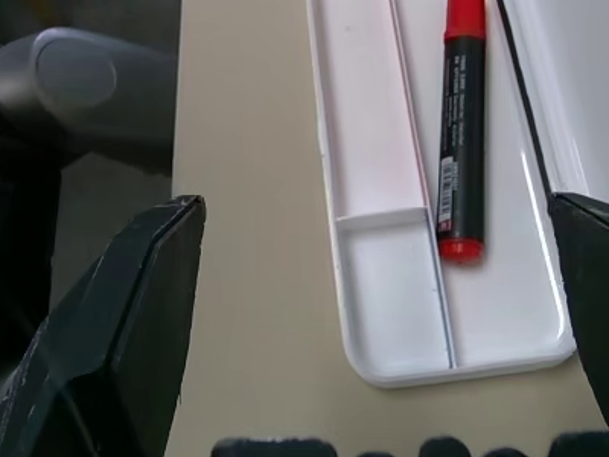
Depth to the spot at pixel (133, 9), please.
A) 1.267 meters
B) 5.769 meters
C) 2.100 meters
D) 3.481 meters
A
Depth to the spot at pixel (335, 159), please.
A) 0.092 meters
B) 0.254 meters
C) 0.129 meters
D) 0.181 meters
B
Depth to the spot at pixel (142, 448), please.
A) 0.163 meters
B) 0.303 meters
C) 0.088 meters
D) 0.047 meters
C
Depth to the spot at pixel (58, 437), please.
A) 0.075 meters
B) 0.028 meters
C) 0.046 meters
A
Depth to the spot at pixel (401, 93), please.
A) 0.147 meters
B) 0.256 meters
B
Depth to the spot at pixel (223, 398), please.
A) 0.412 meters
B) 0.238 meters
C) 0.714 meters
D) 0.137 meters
B
